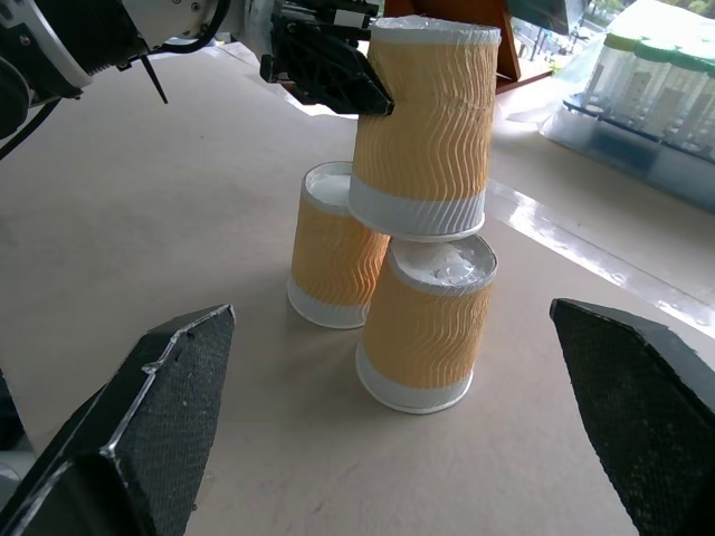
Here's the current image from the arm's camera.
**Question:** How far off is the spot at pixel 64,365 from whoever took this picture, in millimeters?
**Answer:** Depth: 246 mm.

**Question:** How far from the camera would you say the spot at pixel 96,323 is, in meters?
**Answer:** Maybe 0.271 m.

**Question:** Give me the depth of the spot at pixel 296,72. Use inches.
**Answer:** The spot at pixel 296,72 sits about 8.8 in away.

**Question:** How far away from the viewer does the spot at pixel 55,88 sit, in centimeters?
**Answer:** Maybe 25.0 cm.

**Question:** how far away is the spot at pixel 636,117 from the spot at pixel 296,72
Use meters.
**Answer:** Roughly 0.394 m in a straight line.

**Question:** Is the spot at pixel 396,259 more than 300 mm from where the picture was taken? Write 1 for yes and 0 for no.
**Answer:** 0

